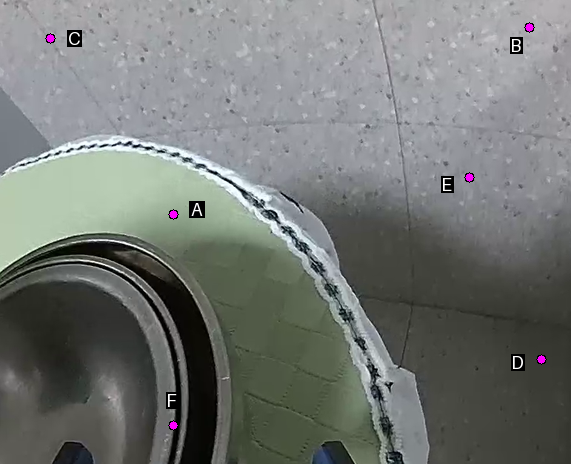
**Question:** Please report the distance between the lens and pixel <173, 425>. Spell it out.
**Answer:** Ten centimetres

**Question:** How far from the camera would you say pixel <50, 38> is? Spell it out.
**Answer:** Seventy-seven centimetres

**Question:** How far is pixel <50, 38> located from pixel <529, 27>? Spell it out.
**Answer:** Eighty-two centimetres

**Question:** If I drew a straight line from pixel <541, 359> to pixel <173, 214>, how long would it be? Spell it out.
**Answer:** One hundred four centimetres

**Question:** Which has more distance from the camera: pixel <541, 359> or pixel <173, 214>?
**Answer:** Pixel <541, 359>

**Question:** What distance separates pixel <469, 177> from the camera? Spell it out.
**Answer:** Eighty centimetres

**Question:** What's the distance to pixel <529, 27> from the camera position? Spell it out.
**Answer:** Fifty-three centimetres

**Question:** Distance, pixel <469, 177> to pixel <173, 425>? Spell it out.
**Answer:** Eighty centimetres

